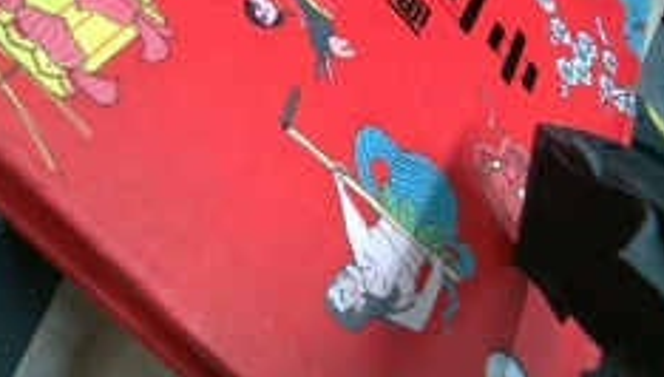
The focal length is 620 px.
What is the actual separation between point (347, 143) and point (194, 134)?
0.025 m

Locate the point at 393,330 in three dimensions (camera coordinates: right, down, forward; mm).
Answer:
(8, 19, 88)

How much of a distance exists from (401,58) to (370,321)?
0.044 metres

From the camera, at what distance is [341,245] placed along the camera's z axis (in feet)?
0.279

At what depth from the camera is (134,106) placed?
69 millimetres

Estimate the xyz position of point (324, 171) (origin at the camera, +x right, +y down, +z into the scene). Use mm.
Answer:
(-1, -2, 87)

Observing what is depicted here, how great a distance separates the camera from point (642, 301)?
77mm

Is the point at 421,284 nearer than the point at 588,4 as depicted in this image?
Yes

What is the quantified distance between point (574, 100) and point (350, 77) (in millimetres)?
73

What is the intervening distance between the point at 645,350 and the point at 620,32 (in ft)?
0.399

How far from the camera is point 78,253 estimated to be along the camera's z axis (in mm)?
64

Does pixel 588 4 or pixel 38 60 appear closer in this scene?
pixel 38 60

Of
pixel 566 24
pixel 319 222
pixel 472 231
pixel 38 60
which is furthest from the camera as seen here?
pixel 566 24

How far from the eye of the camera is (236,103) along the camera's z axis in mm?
79

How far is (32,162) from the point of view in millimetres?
60

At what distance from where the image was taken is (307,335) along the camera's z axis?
78 mm

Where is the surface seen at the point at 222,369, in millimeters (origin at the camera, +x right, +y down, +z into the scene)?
(-12, 20, 70)

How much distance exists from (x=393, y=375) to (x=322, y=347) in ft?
0.042

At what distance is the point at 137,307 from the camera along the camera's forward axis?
0.224 feet

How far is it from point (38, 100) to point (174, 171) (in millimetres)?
17

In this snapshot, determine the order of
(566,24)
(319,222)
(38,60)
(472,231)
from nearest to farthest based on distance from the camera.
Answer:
(38,60)
(319,222)
(472,231)
(566,24)

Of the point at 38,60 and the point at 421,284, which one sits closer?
the point at 38,60

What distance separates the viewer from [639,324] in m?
0.078
